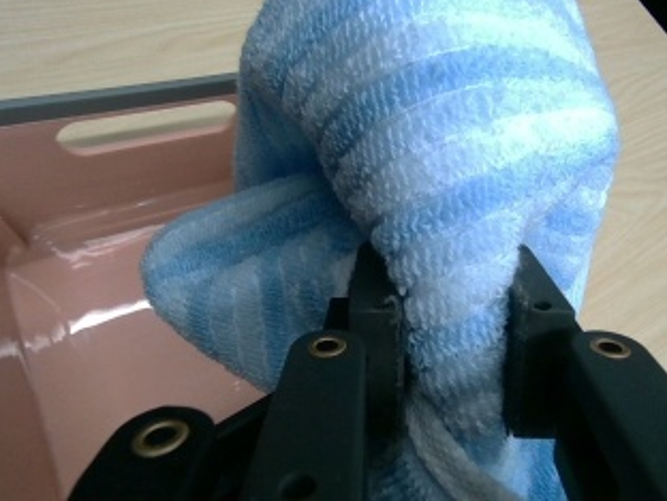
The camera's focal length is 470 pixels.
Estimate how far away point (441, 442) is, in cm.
8.1
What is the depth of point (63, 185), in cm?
24.0
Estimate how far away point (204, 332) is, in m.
0.110
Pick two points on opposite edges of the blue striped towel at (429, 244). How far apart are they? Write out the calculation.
Physical size: about 10.9 cm
Endpoints: (150, 244), (593, 244)
Size in pixels = 593 - 150 = 443 px
